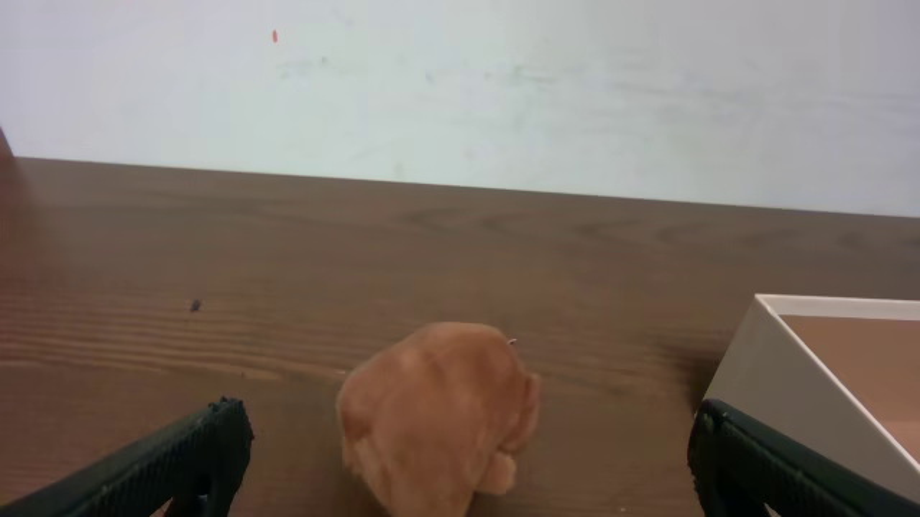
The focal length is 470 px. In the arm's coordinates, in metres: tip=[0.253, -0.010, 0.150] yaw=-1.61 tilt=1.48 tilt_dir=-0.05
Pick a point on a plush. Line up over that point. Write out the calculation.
Plush: at (437, 417)
Spot straight below the gripper: below the picture
Error right in the picture ≈ -0.002 m
Error up in the picture ≈ 0.079 m
Picture right, in the arm's axes = (cos(yaw), sin(yaw)) = (cos(-1.61), sin(-1.61)) = (-0.039, -0.999)
Picture up, in the arm's axes = (-sin(yaw), cos(yaw)) = (0.999, -0.039)
Move = error right * picture right + error up * picture up = -0.002 * (-0.039, -0.999) + 0.079 * (0.999, -0.039) = (0.079, -0.001) m
Goal = tip + move = (0.253, -0.010) + (0.079, -0.001) = (0.332, -0.011) m
Length of the move = sqrt(0.079^2 + (-0.001)^2) = 0.079 m
Lined up before the move (within 0.02 m)? 0.079 >= 0.02, so no
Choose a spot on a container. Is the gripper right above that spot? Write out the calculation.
Container: at (805, 375)
Spot straight below the gripper: below the picture
Error right in the picture ≈ 0.172 m
Error up in the picture ≈ 0.096 m
Picture right, in the arm's axes = (cos(yaw), sin(yaw)) = (cos(-1.61), sin(-1.61)) = (-0.039, -0.999)
Picture up, in the arm's axes = (-sin(yaw), cos(yaw)) = (0.999, -0.039)
Move = error right * picture right + error up * picture up = 0.172 * (-0.039, -0.999) + 0.096 * (0.999, -0.039) = (0.089, -0.176) m
Goal = tip + move = (0.253, -0.010) + (0.089, -0.176) = (0.342, -0.186) m
Length of the move = sqrt(0.089^2 + (-0.176)^2) = 0.197 m
Lined up (within 0.02 m)? 0.197 >= 0.02, so no
